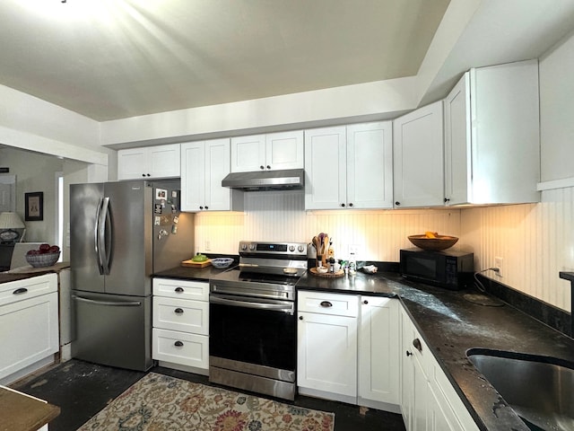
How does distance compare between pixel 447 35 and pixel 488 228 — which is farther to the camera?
pixel 488 228

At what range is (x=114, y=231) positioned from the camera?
2.27 meters

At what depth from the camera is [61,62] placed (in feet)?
5.67

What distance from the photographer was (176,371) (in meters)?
2.25

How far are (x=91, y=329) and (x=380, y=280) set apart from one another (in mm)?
2811

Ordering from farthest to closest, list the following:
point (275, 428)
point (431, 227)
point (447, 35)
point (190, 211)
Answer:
point (190, 211) → point (431, 227) → point (275, 428) → point (447, 35)

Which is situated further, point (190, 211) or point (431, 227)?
point (190, 211)

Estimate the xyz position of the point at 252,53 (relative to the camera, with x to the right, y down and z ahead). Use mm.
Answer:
(-241, -1132, 1646)

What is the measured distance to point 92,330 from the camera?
7.64 feet

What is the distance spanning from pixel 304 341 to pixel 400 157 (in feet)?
5.56

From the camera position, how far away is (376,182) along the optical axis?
6.82 ft

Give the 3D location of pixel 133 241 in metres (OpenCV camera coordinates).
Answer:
(-1.45, 0.25, 2.22)

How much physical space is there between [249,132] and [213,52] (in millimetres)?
796

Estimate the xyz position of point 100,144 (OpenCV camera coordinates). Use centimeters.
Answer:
(-217, -83, 275)

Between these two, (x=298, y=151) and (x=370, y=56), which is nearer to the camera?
(x=370, y=56)

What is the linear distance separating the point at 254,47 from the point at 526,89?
5.31 feet

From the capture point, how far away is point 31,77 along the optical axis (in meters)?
1.91

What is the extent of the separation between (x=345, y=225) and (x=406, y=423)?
1.55 metres

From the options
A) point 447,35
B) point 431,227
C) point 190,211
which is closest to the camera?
point 447,35

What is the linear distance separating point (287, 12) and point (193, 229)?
2357mm

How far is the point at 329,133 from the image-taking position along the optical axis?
2.18 m

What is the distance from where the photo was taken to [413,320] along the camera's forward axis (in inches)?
50.5

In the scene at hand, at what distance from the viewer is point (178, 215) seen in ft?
8.63
